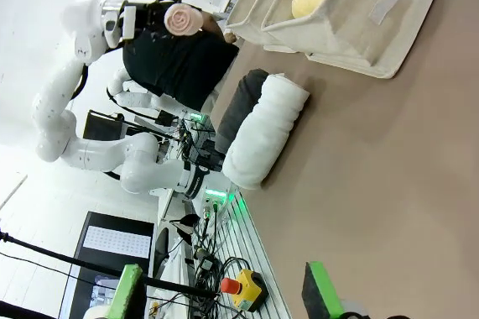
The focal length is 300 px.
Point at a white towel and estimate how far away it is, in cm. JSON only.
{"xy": [266, 128], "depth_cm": 50.5}
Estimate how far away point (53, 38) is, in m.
3.568
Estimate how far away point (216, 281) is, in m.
0.976
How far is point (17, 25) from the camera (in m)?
3.271
